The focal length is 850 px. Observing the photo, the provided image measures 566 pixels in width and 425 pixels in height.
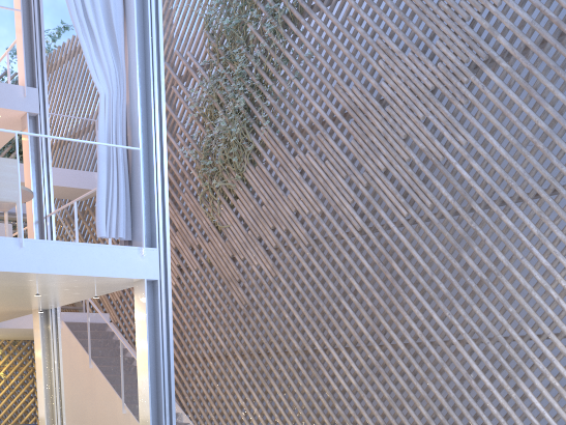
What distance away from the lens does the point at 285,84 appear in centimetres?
690

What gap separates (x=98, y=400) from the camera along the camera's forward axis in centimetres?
766

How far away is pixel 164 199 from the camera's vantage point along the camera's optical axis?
4942mm

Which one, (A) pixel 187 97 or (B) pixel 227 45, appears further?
(A) pixel 187 97

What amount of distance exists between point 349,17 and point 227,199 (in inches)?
66.4

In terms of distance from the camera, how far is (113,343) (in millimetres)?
8333

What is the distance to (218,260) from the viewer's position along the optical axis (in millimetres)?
7362

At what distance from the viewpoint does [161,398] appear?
15.4ft

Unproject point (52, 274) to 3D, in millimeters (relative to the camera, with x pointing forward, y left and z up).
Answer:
(4503, 1177, -300)

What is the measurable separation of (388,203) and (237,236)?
5.37ft

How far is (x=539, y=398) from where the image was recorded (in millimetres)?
4881

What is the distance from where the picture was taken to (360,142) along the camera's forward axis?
621 cm

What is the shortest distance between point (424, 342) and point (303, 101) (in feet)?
7.00

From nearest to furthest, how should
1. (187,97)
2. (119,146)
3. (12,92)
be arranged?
(119,146), (12,92), (187,97)

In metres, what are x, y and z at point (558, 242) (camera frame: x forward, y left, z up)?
(4.99, -1.51, -0.17)

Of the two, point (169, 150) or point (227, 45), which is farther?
point (169, 150)

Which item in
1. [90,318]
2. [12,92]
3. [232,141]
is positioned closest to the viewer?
[12,92]

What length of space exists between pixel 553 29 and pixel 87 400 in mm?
4722

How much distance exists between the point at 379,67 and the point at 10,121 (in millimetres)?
2654

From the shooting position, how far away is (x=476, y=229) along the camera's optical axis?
535 centimetres

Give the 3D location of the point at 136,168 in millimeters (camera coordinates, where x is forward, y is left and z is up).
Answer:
(4929, 787, 211)

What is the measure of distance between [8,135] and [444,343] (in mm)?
3753
